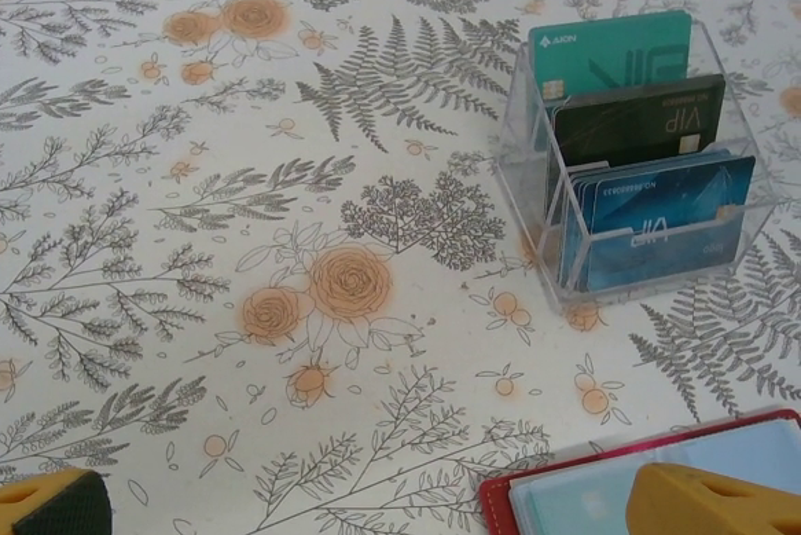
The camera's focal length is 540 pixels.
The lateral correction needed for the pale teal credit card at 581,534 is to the right.
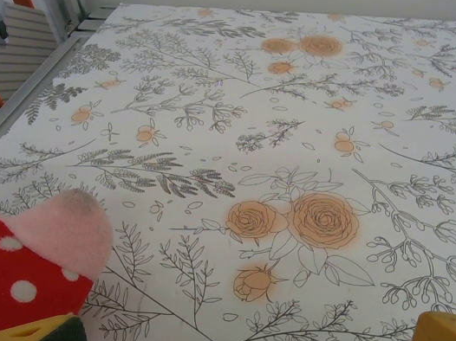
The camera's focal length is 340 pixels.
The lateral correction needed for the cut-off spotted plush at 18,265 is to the left.
